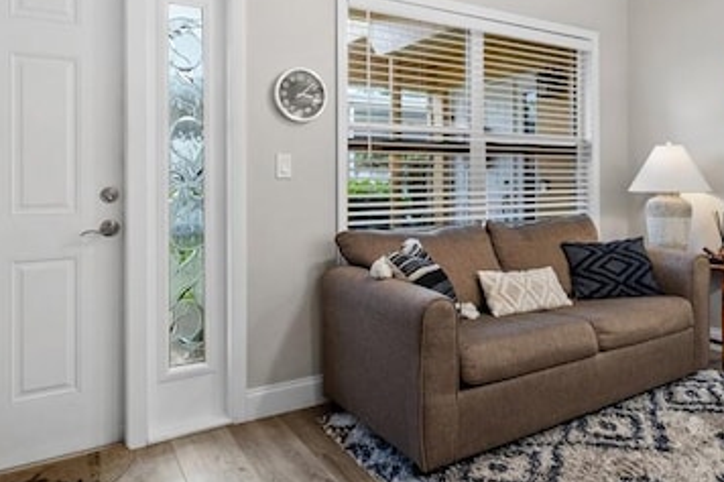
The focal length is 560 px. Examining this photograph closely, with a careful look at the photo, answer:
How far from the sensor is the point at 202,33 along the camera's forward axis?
255cm

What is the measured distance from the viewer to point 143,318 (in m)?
2.49

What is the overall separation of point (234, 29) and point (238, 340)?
1412mm

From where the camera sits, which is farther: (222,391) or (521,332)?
(222,391)

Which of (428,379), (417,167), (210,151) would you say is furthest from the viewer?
(417,167)

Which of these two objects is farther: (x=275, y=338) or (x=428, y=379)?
(x=275, y=338)

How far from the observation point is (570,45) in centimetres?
360

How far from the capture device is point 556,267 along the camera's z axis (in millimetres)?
3097

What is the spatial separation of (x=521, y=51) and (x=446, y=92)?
0.69m

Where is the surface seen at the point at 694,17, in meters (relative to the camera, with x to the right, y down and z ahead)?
(2.21, -1.48, 3.33)

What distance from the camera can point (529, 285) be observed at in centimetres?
280

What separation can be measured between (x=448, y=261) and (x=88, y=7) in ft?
6.44

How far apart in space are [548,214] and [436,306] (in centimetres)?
200

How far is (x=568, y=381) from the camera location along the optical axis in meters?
2.40

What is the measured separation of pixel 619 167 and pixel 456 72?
5.17 ft

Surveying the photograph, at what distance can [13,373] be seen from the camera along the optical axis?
237cm

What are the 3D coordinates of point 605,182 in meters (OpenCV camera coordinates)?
(1.77, -0.43, 3.84)

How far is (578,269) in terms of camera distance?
3.06 m

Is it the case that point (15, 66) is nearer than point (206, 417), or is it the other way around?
point (15, 66)

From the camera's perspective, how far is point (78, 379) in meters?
2.50

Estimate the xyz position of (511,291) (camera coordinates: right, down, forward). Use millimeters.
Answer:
(755, 244, 2753)

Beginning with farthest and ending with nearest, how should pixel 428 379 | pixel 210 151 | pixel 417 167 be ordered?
1. pixel 417 167
2. pixel 210 151
3. pixel 428 379

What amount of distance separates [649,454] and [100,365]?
88.9 inches
